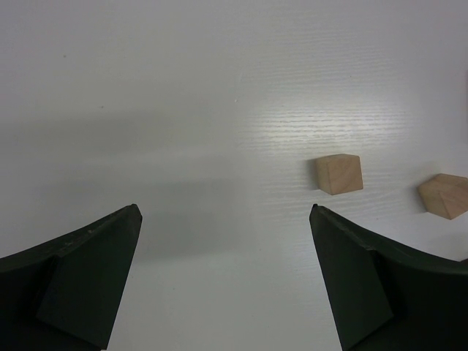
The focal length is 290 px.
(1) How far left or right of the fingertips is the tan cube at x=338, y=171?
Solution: Lining my fingers up with the tan cube at x=338, y=171 takes a sideways move of 3.7 inches right.
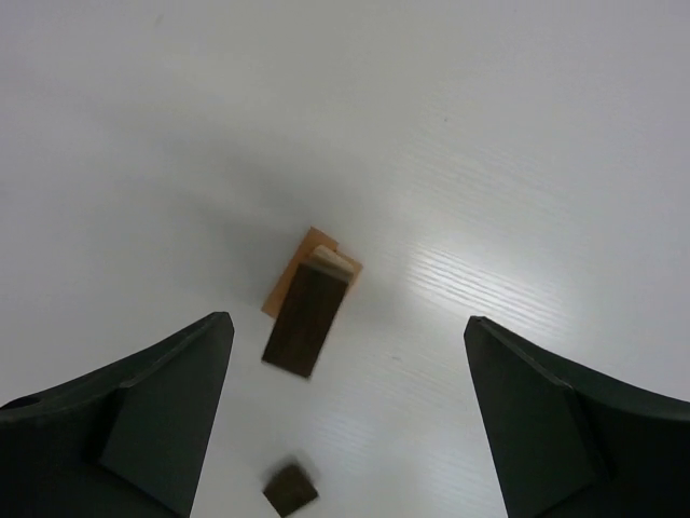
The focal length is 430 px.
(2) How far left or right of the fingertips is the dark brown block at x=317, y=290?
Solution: Lining my fingers up with the dark brown block at x=317, y=290 takes a sideways move of 0.6 inches left.
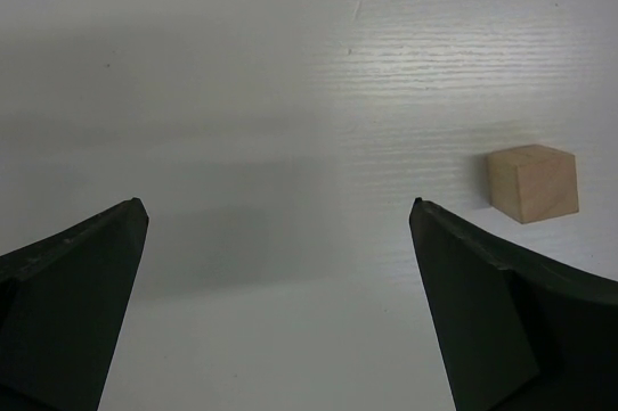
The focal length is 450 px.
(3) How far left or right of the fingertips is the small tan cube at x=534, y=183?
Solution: Lining my fingers up with the small tan cube at x=534, y=183 takes a sideways move of 4.7 inches right.
